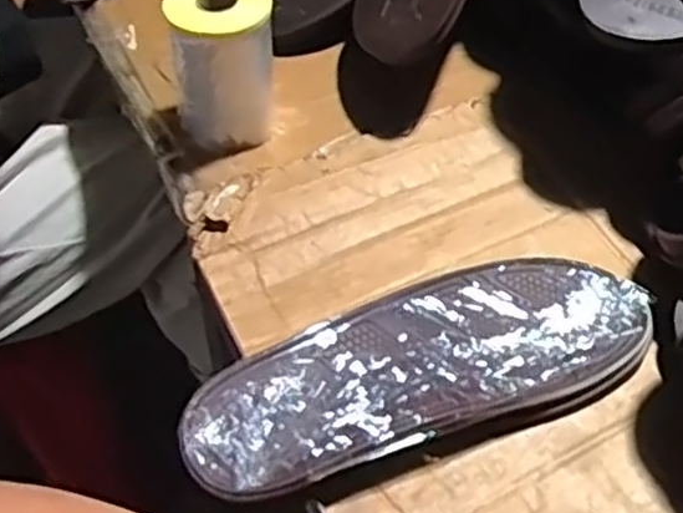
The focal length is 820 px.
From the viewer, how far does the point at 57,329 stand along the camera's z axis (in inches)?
34.30

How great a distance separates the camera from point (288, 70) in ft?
2.156

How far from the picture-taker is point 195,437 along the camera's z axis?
1.416ft

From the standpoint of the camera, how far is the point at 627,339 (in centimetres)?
48.0

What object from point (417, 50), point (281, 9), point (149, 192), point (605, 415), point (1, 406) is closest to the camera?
point (605, 415)

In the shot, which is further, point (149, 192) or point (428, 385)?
point (149, 192)

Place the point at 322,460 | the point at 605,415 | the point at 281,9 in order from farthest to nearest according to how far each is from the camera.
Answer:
the point at 281,9
the point at 605,415
the point at 322,460

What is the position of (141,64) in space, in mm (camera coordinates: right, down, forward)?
(-157, -152, 652)

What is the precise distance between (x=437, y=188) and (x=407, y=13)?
12.5 centimetres

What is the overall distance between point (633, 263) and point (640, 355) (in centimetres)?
8.4

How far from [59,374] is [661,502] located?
0.653 m

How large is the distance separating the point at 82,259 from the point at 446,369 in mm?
439

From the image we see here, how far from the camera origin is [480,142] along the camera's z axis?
0.600 m

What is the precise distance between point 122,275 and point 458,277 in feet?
1.361

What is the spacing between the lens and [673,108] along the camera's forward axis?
19.61 inches

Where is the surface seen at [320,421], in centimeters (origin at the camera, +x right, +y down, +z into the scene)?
(-1.0, 8.3, 43.5)

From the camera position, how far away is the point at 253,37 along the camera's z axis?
0.529 meters

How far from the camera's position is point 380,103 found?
61.0 cm

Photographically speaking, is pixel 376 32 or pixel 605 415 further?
pixel 376 32

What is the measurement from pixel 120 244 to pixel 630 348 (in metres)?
0.491

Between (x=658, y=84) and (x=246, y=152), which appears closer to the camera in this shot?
(x=658, y=84)

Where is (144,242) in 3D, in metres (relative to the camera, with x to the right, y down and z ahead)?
(-0.184, -0.015, 0.798)

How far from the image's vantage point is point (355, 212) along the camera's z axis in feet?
1.839
